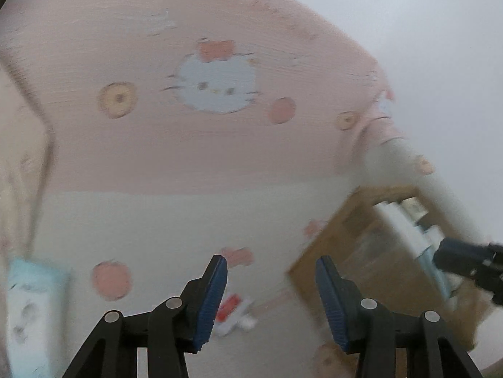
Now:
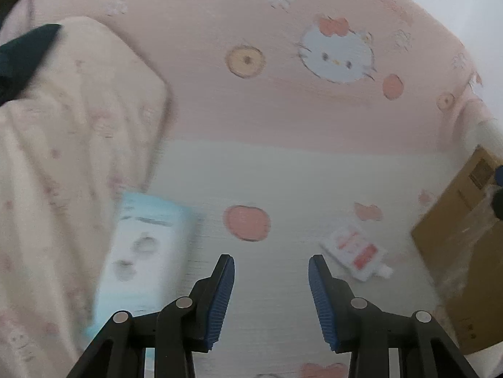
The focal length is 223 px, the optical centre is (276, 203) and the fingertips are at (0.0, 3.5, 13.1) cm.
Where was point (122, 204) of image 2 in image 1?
[10, 272]
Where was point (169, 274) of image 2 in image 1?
[50, 336]
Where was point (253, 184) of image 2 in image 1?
[118, 237]
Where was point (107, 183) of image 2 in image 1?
out of view
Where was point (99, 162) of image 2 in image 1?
out of view
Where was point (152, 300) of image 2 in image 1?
[42, 360]
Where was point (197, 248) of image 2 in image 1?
[69, 310]
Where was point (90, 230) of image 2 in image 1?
out of view
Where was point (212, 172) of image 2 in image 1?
[82, 228]
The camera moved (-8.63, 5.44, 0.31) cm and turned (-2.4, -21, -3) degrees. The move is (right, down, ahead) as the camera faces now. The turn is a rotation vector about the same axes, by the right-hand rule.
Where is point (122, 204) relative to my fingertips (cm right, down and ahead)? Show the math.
In image 1: (10, 272)
Lens distortion: too large to triangulate
Depth ≈ 19.0 cm
Right of the camera ≈ -15.8 cm
Down from the camera ≈ 0.1 cm
Offset = (right, down, depth) - fingertips = (-15.8, 0.1, 19.0) - (0.0, 3.5, 13.1) = (-15.8, -3.4, 5.9) cm
Is that point where the fingertips would close? no
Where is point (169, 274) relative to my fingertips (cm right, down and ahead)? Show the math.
In image 1: (50, 336)
Lens distortion: too large to triangulate
Depth ≈ 18.0 cm
Right of the camera ≈ -9.8 cm
Down from the camera ≈ 6.5 cm
Offset = (right, down, depth) - fingertips = (-9.8, 6.5, 18.0) - (0.0, 3.5, 13.1) = (-9.8, 3.0, 4.9) cm
Is that point where the fingertips would close? no
